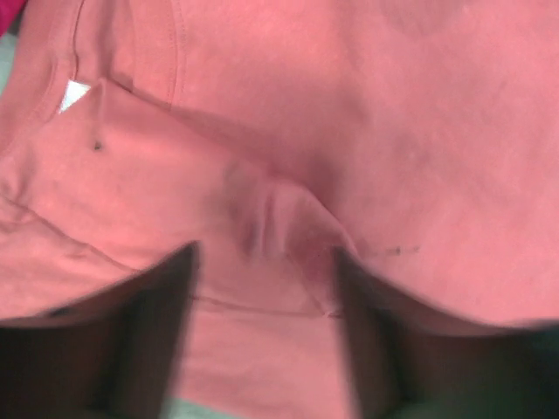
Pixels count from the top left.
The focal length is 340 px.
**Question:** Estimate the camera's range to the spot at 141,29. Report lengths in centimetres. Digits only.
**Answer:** 17.0

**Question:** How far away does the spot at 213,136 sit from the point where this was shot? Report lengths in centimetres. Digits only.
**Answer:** 19.4

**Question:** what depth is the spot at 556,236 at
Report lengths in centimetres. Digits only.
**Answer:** 26.3

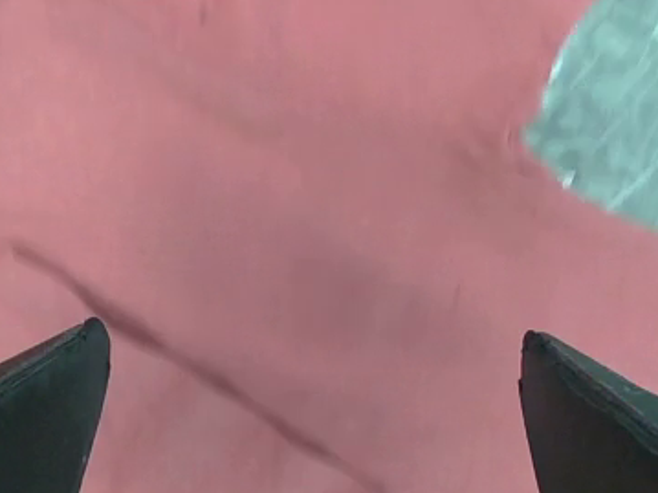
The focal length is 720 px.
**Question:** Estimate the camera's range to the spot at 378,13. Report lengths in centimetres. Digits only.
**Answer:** 27.9

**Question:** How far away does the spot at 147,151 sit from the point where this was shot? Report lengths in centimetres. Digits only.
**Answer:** 26.4

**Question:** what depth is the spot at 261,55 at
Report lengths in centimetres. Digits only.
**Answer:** 26.9

